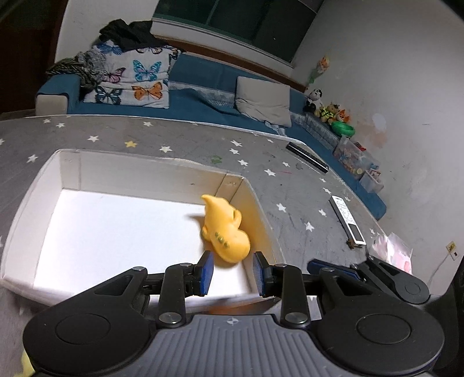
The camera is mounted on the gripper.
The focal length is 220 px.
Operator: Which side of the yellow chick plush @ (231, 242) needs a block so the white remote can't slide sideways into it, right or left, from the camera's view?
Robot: Right
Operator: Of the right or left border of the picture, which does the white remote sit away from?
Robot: Left
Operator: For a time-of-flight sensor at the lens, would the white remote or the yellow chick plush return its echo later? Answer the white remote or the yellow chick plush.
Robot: The white remote
